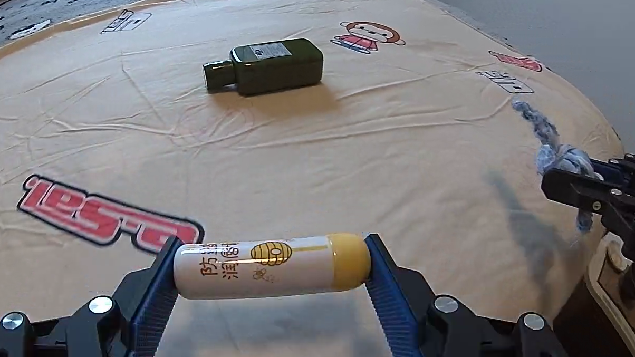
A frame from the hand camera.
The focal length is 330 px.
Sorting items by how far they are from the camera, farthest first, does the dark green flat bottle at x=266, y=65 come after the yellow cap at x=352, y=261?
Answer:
no
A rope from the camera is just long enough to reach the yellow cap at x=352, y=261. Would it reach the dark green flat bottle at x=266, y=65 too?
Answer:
no
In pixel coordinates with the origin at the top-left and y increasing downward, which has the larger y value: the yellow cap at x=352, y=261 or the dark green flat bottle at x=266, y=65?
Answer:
the yellow cap
